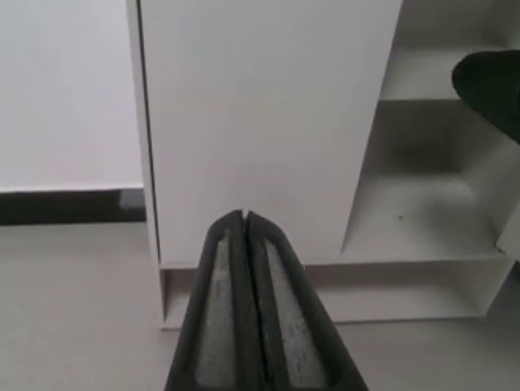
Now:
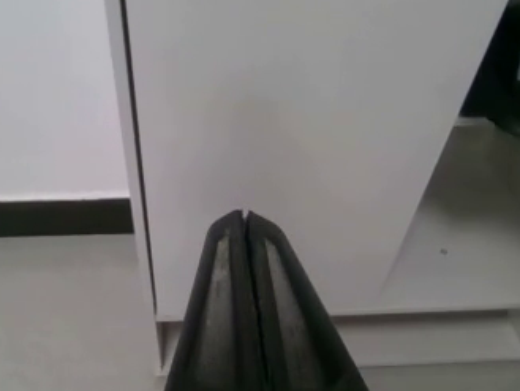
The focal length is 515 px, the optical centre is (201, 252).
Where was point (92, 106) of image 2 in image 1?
[107, 107]
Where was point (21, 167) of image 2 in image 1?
[47, 160]
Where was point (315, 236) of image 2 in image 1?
[285, 186]
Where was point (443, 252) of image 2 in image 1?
[397, 217]
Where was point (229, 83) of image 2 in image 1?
[215, 57]
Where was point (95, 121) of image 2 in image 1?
[110, 119]
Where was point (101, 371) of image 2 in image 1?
[114, 326]
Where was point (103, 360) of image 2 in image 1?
[115, 317]
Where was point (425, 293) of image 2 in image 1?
[382, 246]
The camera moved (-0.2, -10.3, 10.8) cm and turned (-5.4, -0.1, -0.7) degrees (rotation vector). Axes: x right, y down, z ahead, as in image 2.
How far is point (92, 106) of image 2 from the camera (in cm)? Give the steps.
In image 1: (107, 107)
Lens distortion: small
Corrected for the turn = (107, 107) rotated by (5.4, 0.1, 0.7) degrees = (107, 52)
Disparity in y = 52 − 106 = -54 px
Pixels from centre = 52 − 252 = -200 px
Depth = (focal length × move down − pixels from centre × move ahead) / disparity = (515 × (-10.3) − (-200) × 10.8) / (-54) = (-5304.5 − (-2160)) / (-54) = -3144.5 / (-54) = 58.2 cm
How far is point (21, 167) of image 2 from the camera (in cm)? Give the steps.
In image 1: (47, 160)
Lens distortion: small
Corrected for the turn = (47, 160) rotated by (5.4, 0.1, 0.7) degrees = (46, 107)
Disparity in y = 107 − 167 = -60 px
Pixels from centre = 107 − 252 = -145 px
Depth = (focal length × move down − pixels from centre × move ahead) / disparity = (515 × (-10.3) − (-145) × 10.8) / (-60) = (-5304.5 − (-1566)) / (-60) = -3738.5 / (-60) = 62.3 cm
